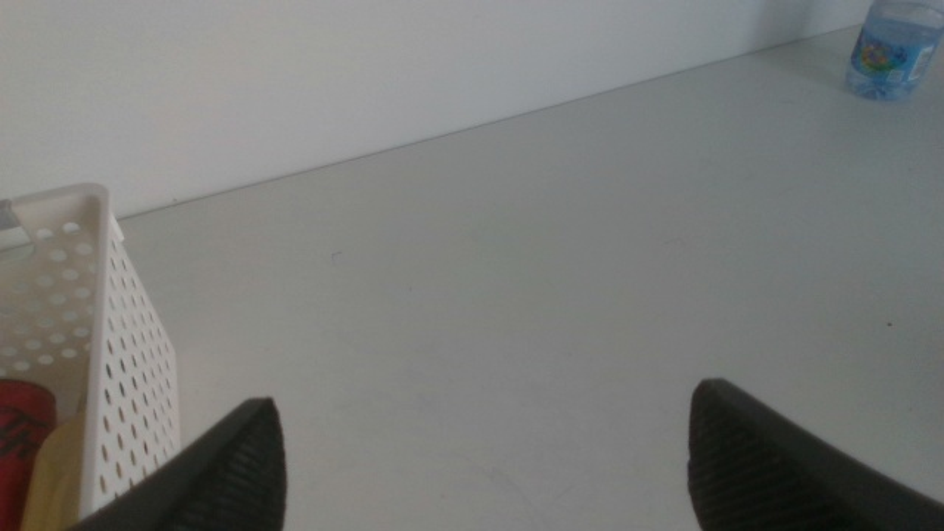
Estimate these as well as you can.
Distance check: which is closer to the gripper's fingertips, the pale-yellow bottle at column 59, row 475 or the dustbin at column 93, row 347?
Answer:
The dustbin
camera frame: the location of the red can at column 22, row 429 relative to the dustbin at column 93, row 347, as left/right, up/down, forward/back distances?
Answer:
Left: 3.1 inches, down: 2.2 inches, forward: 2.6 inches
